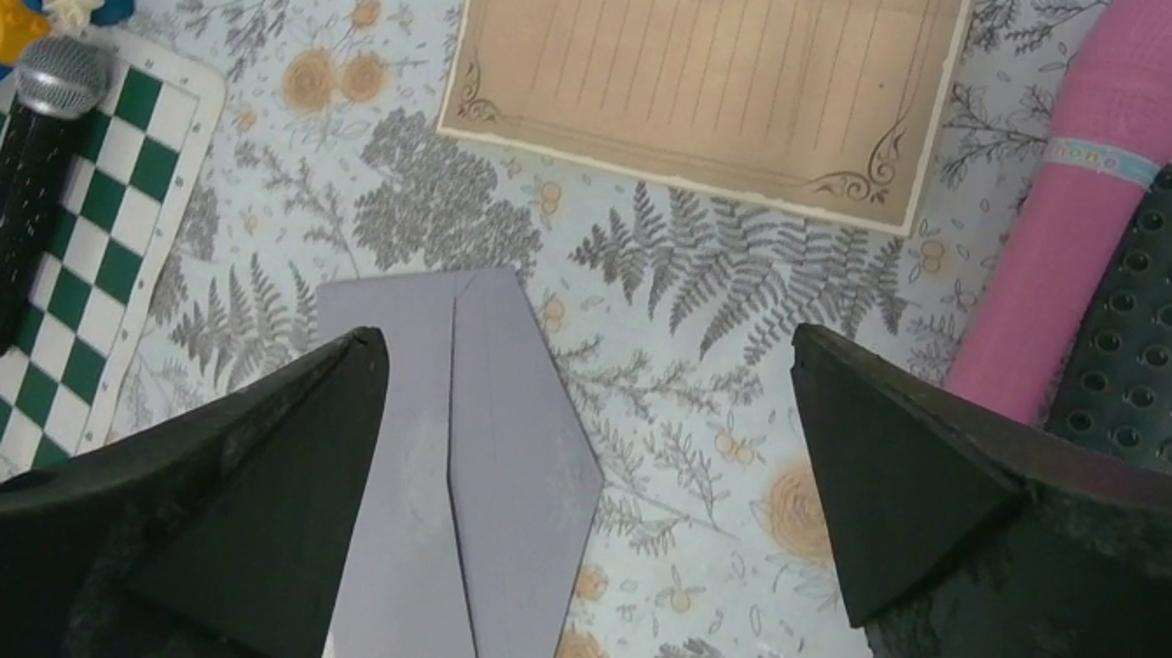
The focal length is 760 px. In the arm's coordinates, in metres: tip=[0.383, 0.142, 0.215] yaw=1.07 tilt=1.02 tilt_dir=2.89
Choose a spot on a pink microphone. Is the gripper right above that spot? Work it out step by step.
Pink microphone: pixel (1094, 198)
Where the gripper would land: (768, 329)
Offset right in the picture ≈ 0.123 m
Offset up in the picture ≈ 0.047 m
Picture right, in the arm's axes = (cos(yaw), sin(yaw)) = (cos(1.07), sin(1.07)) = (0.480, 0.877)
Picture up, in the arm's axes = (-sin(yaw), cos(yaw)) = (-0.877, 0.480)
Move = offset right × picture right + offset up × picture up = 0.123 × (0.480, 0.877) + 0.047 × (-0.877, 0.480) = (0.018, 0.130) m
Goal = tip + move = (0.383, 0.142) + (0.018, 0.130) = (0.401, 0.272) m
Distance to move = √(0.018² + 0.130²) = 0.131 m
Lined up (within 0.02 m)? 0.131 ≥ 0.02, so no
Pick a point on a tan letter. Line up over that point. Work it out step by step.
Tan letter: pixel (727, 6)
Where the gripper would land: (768, 329)
Offset right in the picture ≈ -0.015 m
Offset up in the picture ≈ 0.154 m
Picture right, in the arm's axes = (cos(yaw), sin(yaw)) = (cos(1.07), sin(1.07)) = (0.480, 0.877)
Picture up, in the arm's axes = (-sin(yaw), cos(yaw)) = (-0.877, 0.480)
Move = offset right × picture right + offset up × picture up = -0.015 × (0.480, 0.877) + 0.154 × (-0.877, 0.480) = (-0.142, 0.061) m
Goal = tip + move = (0.383, 0.142) + (-0.142, 0.061) = (0.241, 0.203) m
Distance to move = √((-0.142)² + 0.061²) = 0.155 m
Lined up already (within 0.02 m)? 0.155 ≥ 0.02, so no
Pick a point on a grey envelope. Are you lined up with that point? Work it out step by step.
Grey envelope: pixel (456, 468)
Where the gripper would land: (768, 329)
Offset right in the picture ≈ -0.165 m
Offset up in the picture ≈ -0.073 m
Picture right, in the arm's axes = (cos(yaw), sin(yaw)) = (cos(1.07), sin(1.07)) = (0.480, 0.877)
Picture up, in the arm's axes = (-sin(yaw), cos(yaw)) = (-0.877, 0.480)
Move = offset right × picture right + offset up × picture up = -0.165 × (0.480, 0.877) + (-0.073) × (-0.877, 0.480) = (-0.015, -0.180) m
Goal = tip + move = (0.383, 0.142) + (-0.015, -0.180) = (0.368, -0.038) m
Distance to move = √((-0.015)² + (-0.180)²) = 0.181 m
Lined up (within 0.02 m)? 0.181 ≥ 0.02, so no
